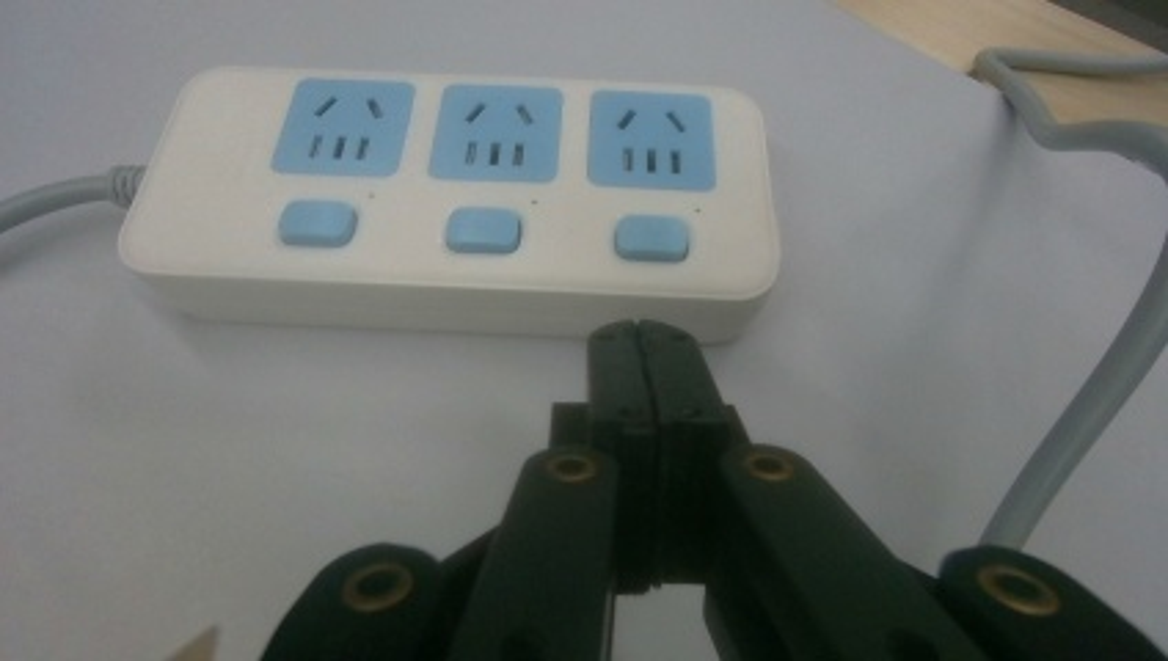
Q1. wondering how long the power strip is
(Unit: millimetres) Roughly is fine. Leave out the unit.
A1. 166

Q2. The power strip less wide than 50 millimetres? (yes/no)
A2. no

Q3. Estimate the camera's range to the power strip. (Unit: millimetres) Roughly is fine. Leave out the unit.
A3. 154

